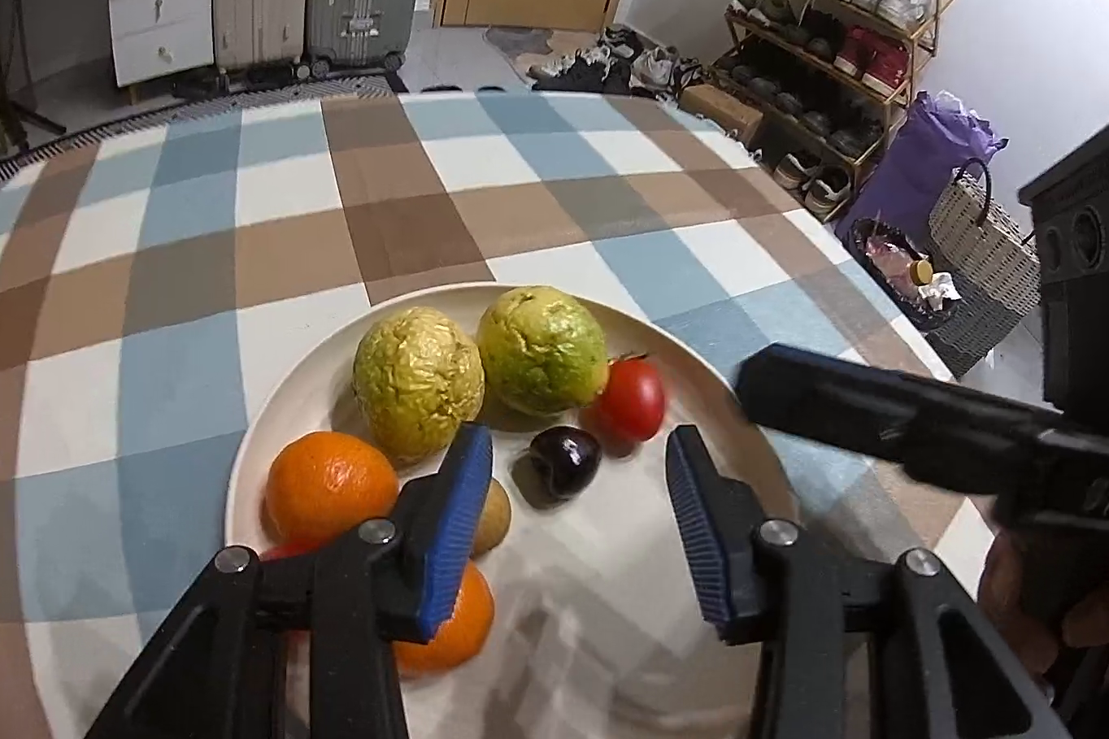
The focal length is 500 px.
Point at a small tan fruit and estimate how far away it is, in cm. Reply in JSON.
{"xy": [494, 532], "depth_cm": 15.7}
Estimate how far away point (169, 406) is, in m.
0.161
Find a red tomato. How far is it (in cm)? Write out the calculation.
Pixel: (630, 407)
Edges: (620, 435), (648, 361)
Size in the image = sqrt((648 - 620)^2 + (435 - 361)^2) = 79 px
True size: about 3.4 cm
Distance = focal length * true size / size in the image = 500 * 3.4 / 79 = 21.5 cm
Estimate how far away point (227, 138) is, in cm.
29.0
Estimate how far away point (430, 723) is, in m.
0.115
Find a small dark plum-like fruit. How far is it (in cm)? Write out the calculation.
Pixel: (567, 455)
Edges: (551, 428), (585, 487)
Size in the image = sqrt((585 - 551)^2 + (487 - 428)^2) = 68 px
True size: about 2.6 cm
Distance = focal length * true size / size in the image = 500 * 2.6 / 68 = 19.1 cm
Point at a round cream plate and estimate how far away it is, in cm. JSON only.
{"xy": [602, 690], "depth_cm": 13.5}
